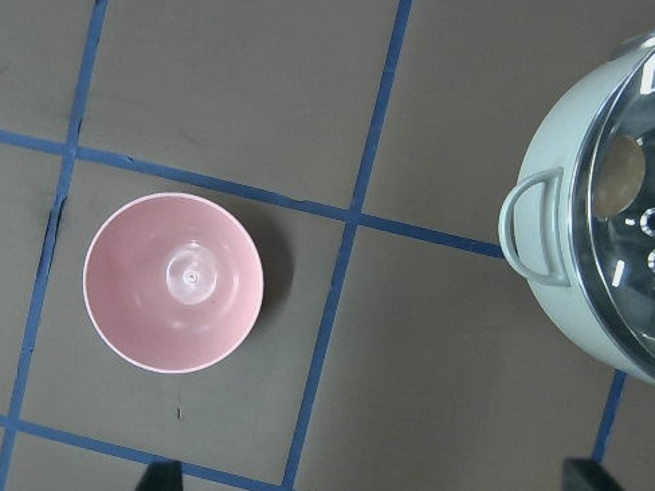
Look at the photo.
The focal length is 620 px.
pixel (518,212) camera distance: 41.1 centimeters.
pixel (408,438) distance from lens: 51.3 centimeters.
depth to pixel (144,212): 47.4 centimeters.
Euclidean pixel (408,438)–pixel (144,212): 28.0 centimeters.
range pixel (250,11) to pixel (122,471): 39.9 centimeters.
